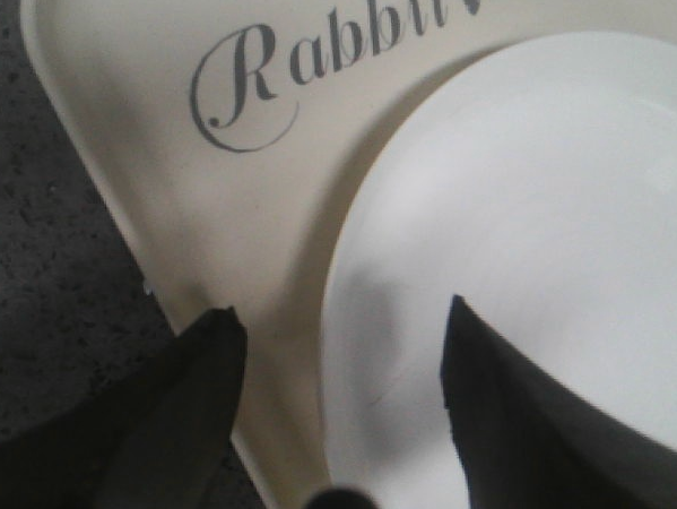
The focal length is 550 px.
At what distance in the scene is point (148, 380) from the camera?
0.294ft

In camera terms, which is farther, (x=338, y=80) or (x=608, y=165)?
(x=608, y=165)

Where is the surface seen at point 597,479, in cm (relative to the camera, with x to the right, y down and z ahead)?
(3.1, 2.6, 6.7)

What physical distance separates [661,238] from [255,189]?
132mm

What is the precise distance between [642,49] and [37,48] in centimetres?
16.5

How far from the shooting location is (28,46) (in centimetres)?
12.9

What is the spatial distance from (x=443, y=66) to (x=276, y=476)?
0.122 meters

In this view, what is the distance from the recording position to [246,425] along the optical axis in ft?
0.462

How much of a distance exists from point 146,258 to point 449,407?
0.256 feet

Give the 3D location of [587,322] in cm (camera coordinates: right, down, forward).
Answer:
(7.6, 2.1, 17.1)

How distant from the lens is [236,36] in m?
0.150

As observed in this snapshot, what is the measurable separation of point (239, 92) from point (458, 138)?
63mm

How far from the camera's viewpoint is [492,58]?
0.146 metres

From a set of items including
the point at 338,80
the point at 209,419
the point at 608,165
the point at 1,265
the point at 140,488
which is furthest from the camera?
the point at 608,165

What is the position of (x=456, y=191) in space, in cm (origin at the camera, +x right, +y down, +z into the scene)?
(3.4, -1.8, 16.1)

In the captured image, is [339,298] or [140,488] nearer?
[140,488]

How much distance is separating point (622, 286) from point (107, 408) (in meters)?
0.155

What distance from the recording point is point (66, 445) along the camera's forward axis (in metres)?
0.072

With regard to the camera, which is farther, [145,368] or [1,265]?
[1,265]

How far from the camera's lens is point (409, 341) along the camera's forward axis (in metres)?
0.155

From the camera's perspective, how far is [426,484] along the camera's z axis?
15.3 centimetres

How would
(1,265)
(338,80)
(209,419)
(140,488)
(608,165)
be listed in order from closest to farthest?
(140,488)
(209,419)
(1,265)
(338,80)
(608,165)

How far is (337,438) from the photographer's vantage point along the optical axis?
0.136 metres
